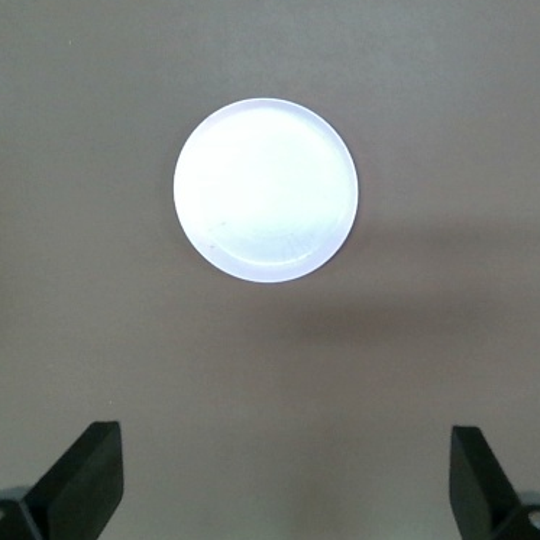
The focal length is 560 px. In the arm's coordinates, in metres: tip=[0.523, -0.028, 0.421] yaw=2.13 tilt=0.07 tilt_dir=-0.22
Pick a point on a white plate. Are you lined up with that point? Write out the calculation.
White plate: pixel (264, 181)
Where the gripper would land: (334, 226)
Gap right in the picture ~ -0.070 m
Gap up in the picture ~ 0.046 m
Picture right, in the arm's axes = (cos(yaw), sin(yaw)) = (cos(2.13), sin(2.13)) = (-0.531, 0.848)
Picture up, in the arm's axes = (-sin(yaw), cos(yaw)) = (-0.848, -0.531)
Move = gap right * picture right + gap up * picture up = -0.070 * (-0.531, 0.848) + 0.046 * (-0.848, -0.531) = (-0.002, -0.084) m
Goal = tip + move = (0.523, -0.028) + (-0.002, -0.084) = (0.521, -0.112) m
Distance to move = sqrt((-0.002)**2 + (-0.084)**2) = 0.084 m
Lined up (within 0.02 m)? 0.084 >= 0.02, so no
